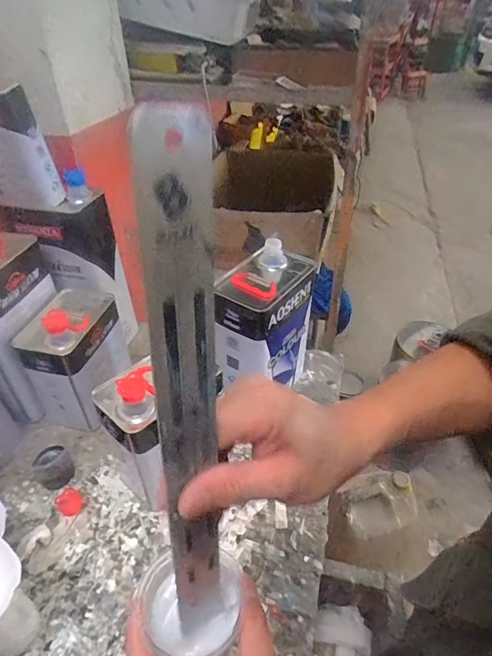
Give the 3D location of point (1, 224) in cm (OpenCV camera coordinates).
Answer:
(-42.2, -17.9, 73.3)

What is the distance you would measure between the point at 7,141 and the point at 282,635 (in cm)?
77.6

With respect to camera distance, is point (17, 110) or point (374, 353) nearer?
point (17, 110)

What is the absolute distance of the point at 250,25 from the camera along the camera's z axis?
1269 millimetres

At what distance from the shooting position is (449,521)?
59.04 inches

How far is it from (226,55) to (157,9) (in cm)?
16.4

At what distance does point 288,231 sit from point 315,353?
0.36 meters

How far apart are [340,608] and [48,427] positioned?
58.4cm

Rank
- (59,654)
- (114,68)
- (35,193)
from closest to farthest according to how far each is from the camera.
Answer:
(59,654), (35,193), (114,68)

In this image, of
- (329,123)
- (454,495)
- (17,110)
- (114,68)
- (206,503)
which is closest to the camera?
(206,503)

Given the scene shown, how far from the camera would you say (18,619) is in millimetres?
468

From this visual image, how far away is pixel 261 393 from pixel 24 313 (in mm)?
611

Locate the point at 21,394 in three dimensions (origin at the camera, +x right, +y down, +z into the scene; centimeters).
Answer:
(-38.3, 11.3, 72.0)

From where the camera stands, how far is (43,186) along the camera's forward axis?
27.42 inches

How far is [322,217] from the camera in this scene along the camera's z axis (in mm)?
1067

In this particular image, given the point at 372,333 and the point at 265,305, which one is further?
the point at 372,333

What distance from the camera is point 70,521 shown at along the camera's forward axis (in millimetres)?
624

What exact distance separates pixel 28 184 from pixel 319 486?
0.67 m

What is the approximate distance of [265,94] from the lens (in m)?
0.94

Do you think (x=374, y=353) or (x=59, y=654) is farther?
(x=374, y=353)

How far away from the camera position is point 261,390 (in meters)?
0.23

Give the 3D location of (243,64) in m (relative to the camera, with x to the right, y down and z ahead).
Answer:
(-0.004, -0.574, 0.939)

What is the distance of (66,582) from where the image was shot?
0.56 metres
